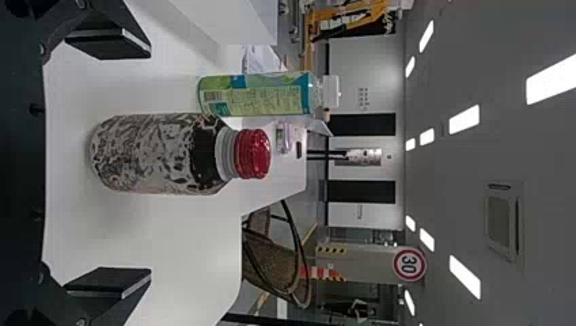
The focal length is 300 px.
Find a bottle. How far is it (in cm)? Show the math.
Pixel: (159, 155)
Edge pixels: (88, 154), (269, 154)
Apparent size = 269 − 88 = 181 px
Actual size ≈ 13.5 cm
Depth = focal length × actual size / apparent size = 300 × 13.5 / 181 = 22.4 cm
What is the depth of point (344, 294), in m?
7.197
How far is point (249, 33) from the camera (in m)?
0.396
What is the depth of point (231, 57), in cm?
49.3
